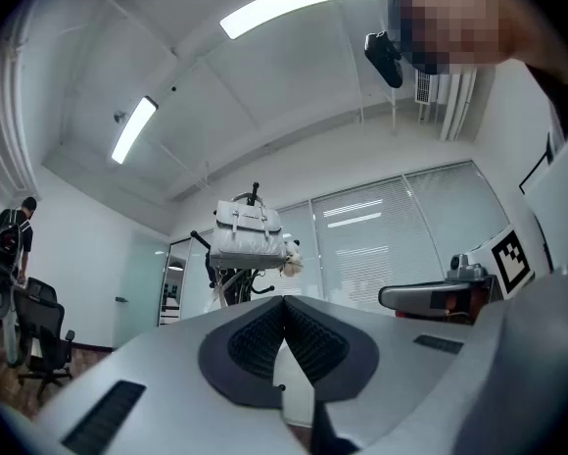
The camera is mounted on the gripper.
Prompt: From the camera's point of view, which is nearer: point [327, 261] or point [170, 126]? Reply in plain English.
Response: Point [327, 261] is in front.

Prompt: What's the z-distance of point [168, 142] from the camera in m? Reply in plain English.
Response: I'd say 1.96 meters.

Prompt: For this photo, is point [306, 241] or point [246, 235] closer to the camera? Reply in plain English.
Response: The closer one is point [246, 235].

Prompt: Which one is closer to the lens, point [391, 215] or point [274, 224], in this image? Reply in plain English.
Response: Point [274, 224].

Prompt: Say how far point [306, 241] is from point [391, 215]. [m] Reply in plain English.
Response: It's about 0.97 meters.

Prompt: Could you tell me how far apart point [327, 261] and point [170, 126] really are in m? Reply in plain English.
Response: Around 2.98 meters.

